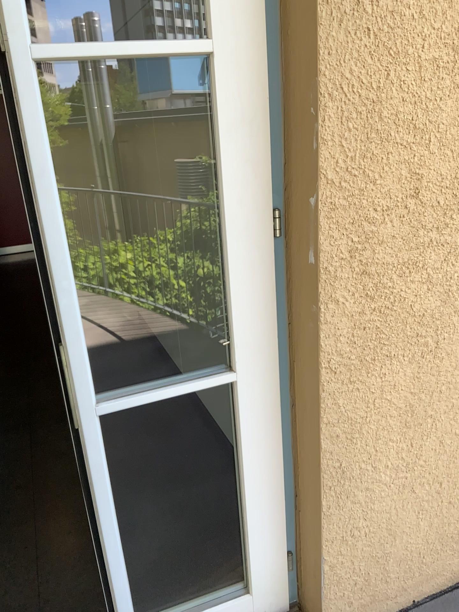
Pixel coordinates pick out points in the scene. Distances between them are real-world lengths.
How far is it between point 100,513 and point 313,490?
58cm

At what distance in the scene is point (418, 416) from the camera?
1449mm

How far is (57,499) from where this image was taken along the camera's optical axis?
2311 mm

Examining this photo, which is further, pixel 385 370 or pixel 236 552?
pixel 236 552

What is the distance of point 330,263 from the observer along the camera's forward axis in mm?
1173

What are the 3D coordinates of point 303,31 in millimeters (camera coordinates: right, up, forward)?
(153, 547, 1042)

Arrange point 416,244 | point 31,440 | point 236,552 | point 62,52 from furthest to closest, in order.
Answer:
point 31,440 > point 236,552 > point 416,244 > point 62,52

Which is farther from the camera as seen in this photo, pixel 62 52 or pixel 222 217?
pixel 222 217

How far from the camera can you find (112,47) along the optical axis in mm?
1021

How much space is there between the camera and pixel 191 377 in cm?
131

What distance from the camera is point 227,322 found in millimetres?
1307

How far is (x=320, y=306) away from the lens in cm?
120

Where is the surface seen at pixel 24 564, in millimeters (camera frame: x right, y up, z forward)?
(-794, -1028, 1984)

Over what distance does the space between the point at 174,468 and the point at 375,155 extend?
1.80 metres

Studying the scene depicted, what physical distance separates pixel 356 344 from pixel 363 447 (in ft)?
1.04

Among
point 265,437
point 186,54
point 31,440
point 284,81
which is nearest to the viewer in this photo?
point 186,54

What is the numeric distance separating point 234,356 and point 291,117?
60 centimetres

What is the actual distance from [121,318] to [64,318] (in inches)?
129

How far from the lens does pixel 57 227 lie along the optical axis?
1092mm

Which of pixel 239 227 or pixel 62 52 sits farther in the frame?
pixel 239 227

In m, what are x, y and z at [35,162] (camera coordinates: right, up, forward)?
(-0.39, 0.27, 1.02)

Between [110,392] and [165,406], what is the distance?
169 cm

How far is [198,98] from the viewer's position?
6.68ft
